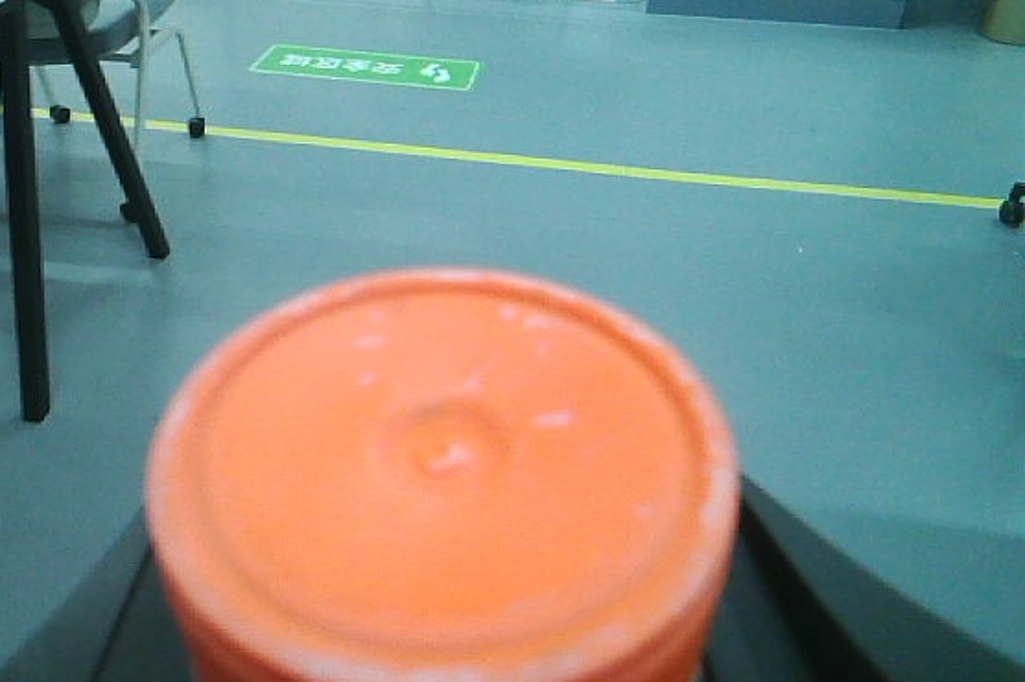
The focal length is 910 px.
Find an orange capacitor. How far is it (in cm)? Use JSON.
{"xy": [439, 459], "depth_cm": 7.9}
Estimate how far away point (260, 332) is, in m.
0.092
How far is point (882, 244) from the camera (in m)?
2.153
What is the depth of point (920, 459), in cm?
153.8
